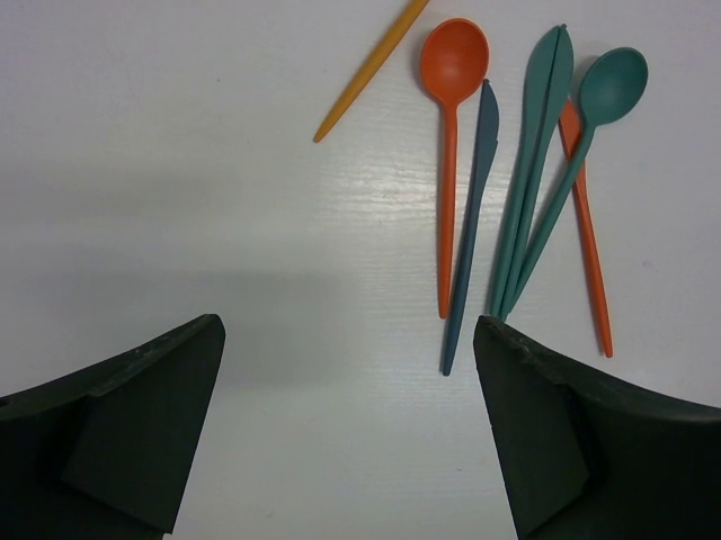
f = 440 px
Query: How far off is the spot at (610,233) from whoever took this picture? Tell me briefly.
Result: Close to 29.6 cm.
Query: How far off is the spot at (488,82) from whoever took this picture? Tell me briefly.
Result: Close to 26.5 cm.
Query: How far off is the spot at (580,428) from whoever took this picture? Tell me briefly.
Result: Close to 7.8 cm.
Query: How far off is the spot at (190,421) from whoever took this picture? Tell me briefly.
Result: Close to 12.3 cm.
Query: How far off is the spot at (192,163) from whoever took this picture? Tell me briefly.
Result: Close to 24.6 cm.
Query: How far off is the spot at (71,88) from whoever took this picture? Tell me briefly.
Result: Close to 23.0 cm.
